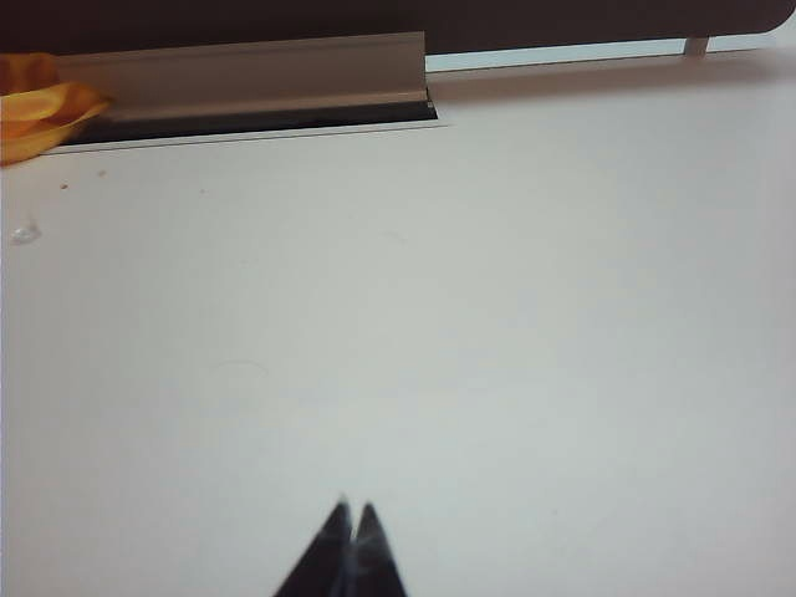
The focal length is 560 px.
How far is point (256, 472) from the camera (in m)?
0.236
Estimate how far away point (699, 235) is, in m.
0.360
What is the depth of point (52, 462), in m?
0.244
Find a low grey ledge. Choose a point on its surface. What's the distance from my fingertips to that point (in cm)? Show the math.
Where the fingertips would meet: pixel (353, 526), depth ≈ 9.5 cm
Low grey ledge: pixel (250, 75), depth ≈ 57.3 cm
Forward = object depth − fingertip depth = 57.3 − 9.5 = 47.8 cm
Right of the fingertips ≈ -15.0 cm
Down from the fingertips ≈ -26.5 cm
Total distance = √(forward² + right² + down²) = √(47.8² + (-15.0)² + (-26.5)²) = 56.7 cm
